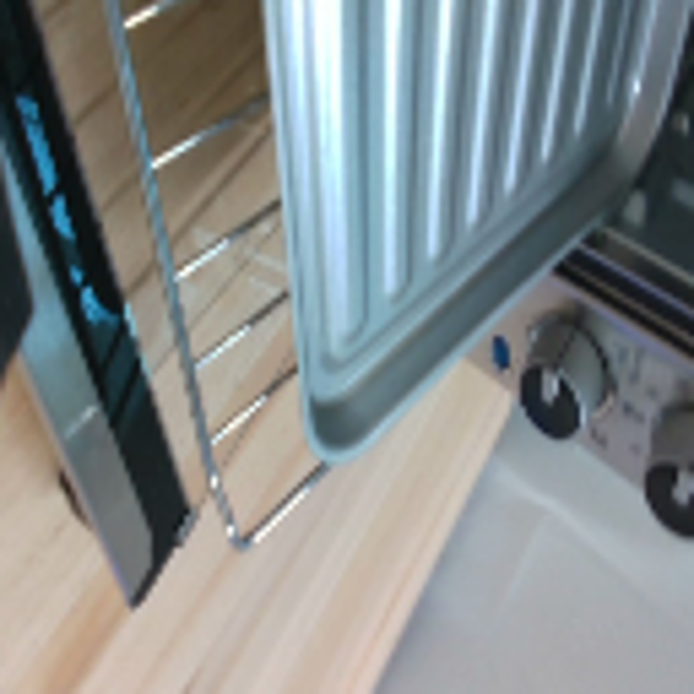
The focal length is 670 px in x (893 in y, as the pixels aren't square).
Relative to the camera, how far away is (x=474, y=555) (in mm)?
740

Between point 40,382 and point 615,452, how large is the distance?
242mm

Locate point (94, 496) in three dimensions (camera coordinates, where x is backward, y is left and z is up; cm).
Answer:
(-19.7, 7.4, -3.3)

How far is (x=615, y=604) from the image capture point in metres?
0.71

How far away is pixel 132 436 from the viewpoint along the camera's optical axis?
0.668 feet

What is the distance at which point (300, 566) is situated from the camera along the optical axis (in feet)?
1.43

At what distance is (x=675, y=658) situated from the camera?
2.238 ft

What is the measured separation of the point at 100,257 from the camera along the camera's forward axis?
176 millimetres

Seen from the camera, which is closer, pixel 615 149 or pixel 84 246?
pixel 84 246

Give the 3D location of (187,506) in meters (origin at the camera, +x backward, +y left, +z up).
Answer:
(-0.237, 0.057, -0.043)

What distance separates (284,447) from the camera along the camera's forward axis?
1.214 ft

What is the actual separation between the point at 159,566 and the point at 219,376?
77 mm

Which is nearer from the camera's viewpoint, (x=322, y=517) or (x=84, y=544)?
(x=84, y=544)

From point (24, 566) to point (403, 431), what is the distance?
0.32m

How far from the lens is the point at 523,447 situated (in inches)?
31.37

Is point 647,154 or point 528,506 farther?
point 528,506

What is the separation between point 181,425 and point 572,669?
1.774 feet
